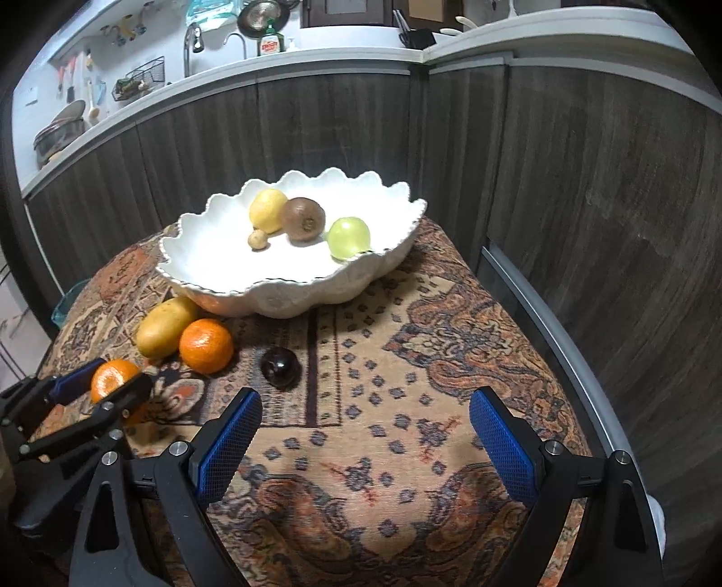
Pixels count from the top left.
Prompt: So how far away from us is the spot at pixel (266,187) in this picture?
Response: Depth: 361 mm.

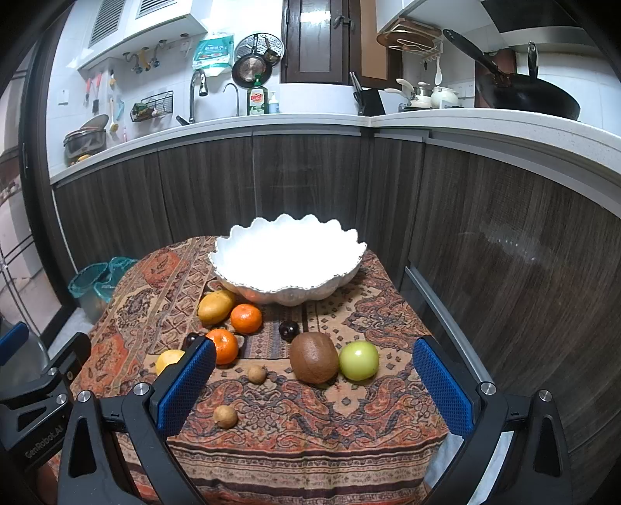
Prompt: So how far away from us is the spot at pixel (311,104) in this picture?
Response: Depth: 1132 mm.

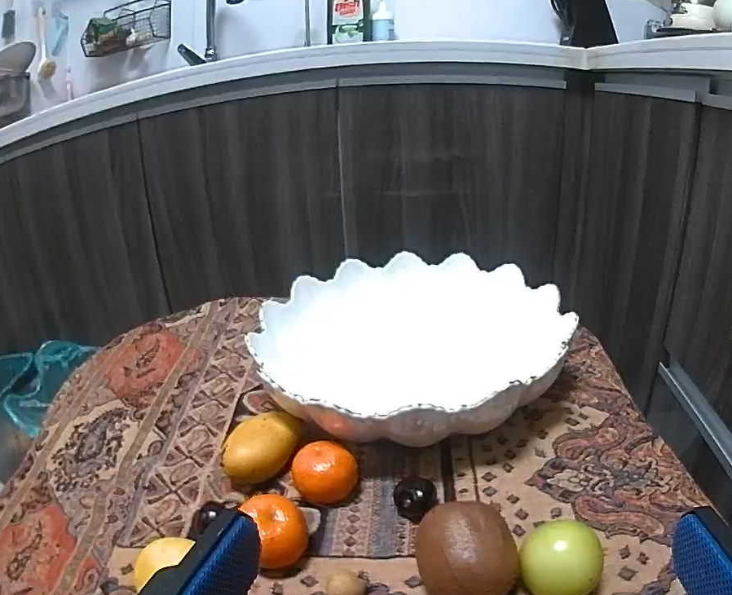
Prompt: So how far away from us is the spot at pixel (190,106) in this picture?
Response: Depth: 858 mm.

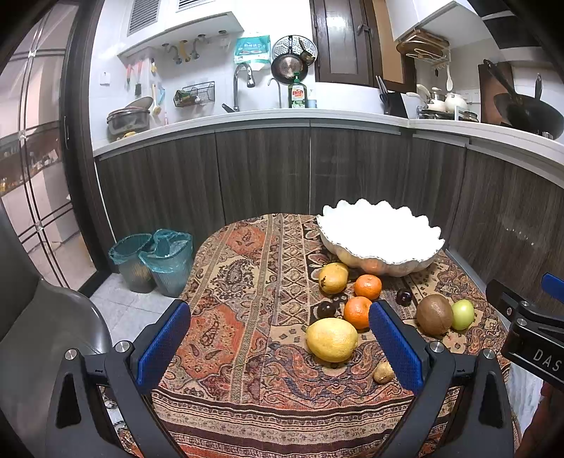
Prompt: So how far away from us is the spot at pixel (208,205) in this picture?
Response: Depth: 984 mm.

